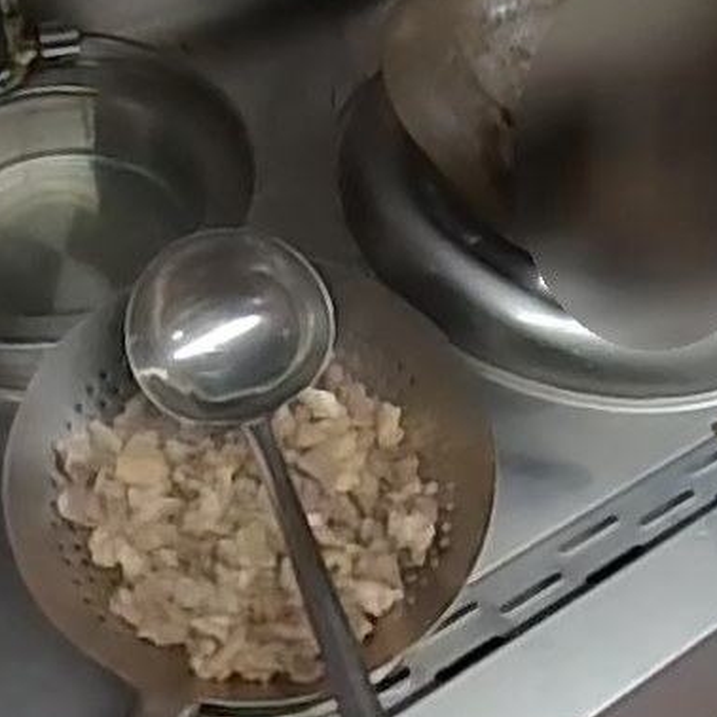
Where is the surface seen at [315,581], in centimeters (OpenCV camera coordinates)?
(-2.3, 12.0, 64.0)

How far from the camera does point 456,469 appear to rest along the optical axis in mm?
749

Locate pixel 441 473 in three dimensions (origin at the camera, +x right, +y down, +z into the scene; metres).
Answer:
(0.054, 0.073, 0.754)

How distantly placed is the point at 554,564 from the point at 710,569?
0.102 m

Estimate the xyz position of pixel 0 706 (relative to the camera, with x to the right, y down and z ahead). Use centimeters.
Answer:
(-21.4, 20.6, 71.6)

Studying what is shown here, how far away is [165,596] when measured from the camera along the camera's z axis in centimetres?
67.8

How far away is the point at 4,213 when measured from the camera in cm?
92.7

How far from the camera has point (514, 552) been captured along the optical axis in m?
0.783

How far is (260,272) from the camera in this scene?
746 mm

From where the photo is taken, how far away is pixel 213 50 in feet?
3.527

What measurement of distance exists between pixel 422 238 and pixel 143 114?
0.796 ft

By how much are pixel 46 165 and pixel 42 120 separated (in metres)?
0.037

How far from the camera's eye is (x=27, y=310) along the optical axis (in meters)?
0.937

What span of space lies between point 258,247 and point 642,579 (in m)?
0.330

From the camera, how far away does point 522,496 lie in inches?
31.69

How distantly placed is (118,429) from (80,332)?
0.225 ft

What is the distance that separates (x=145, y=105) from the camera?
34.93 inches

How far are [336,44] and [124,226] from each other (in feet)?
1.063
